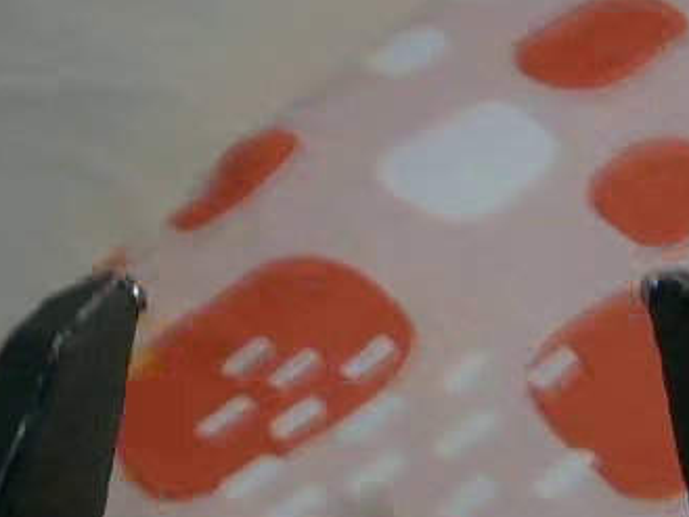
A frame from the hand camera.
camera depth of pixel (560,325)	23.8 cm
farther from lens, pixel (250,164) or pixel (528,239)	Pixel (250,164)
depth to pixel (225,308)	26.4 cm
